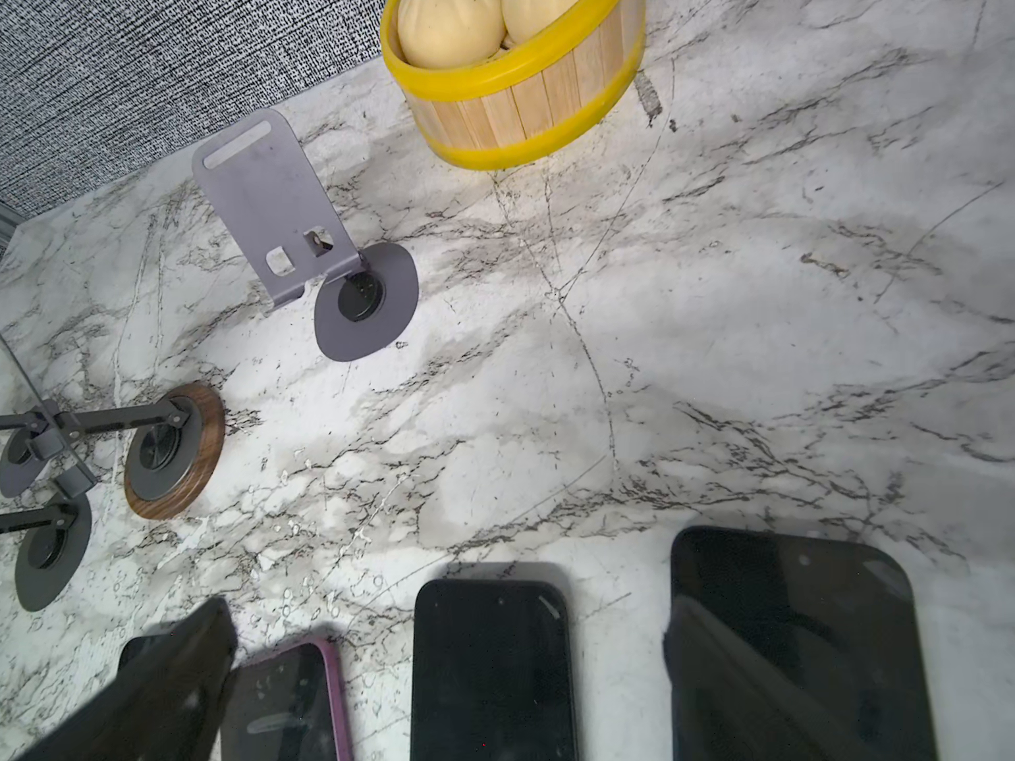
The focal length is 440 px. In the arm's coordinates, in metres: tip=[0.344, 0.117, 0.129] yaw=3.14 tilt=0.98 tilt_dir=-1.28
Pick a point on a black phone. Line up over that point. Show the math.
Black phone: at (794, 659)
Going straight down, the gripper lands at: (558, 620)
Error right in the image ~ 0.081 m
Error up in the image ~ -0.010 m
Image right, in the arm's axes = (cos(yaw), sin(yaw)) = (cos(3.14), sin(3.14)) = (-1.000, 0.002)
Image up, in the arm's axes = (-sin(yaw), cos(yaw)) = (-0.002, -1.000)
Move = error right * image right + error up * image up = 0.081 * (-1.000, 0.002) + (-0.010) * (-0.002, -1.000) = (-0.081, 0.010) m
Goal = tip + move = (0.344, 0.117) + (-0.081, 0.010) = (0.263, 0.127) m
Length of the move = sqrt((-0.081)**2 + 0.010**2) = 0.082 m
Lined up before moving (within 0.02 m)? 0.082 >= 0.02, so no
